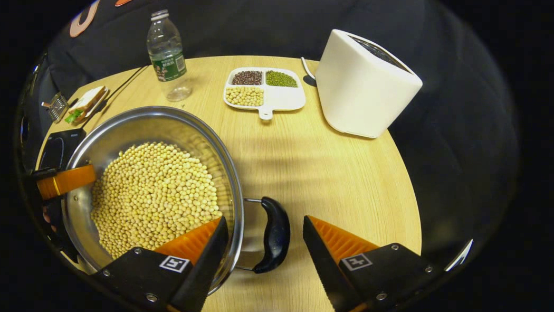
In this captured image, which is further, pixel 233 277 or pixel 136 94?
pixel 136 94

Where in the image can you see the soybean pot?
(98, 139)

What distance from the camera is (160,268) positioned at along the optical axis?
0.05 metres

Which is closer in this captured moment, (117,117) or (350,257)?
(350,257)

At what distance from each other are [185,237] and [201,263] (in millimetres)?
34

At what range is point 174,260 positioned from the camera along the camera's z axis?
61 millimetres

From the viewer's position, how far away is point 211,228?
0.12 metres

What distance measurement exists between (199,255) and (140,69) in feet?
2.05

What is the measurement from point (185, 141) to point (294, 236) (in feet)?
0.65

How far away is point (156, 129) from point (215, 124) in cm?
10.4

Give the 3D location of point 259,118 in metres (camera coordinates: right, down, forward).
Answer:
(-0.030, -0.077, 0.305)

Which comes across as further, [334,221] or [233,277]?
[334,221]

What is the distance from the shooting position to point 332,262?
0.252 feet

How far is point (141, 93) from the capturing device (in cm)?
30.5

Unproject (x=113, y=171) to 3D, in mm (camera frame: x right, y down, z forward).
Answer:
(-245, 25, 173)

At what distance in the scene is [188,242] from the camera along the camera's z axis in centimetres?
9.0

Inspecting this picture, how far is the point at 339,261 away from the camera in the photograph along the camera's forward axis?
74mm

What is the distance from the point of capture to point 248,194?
0.22 m
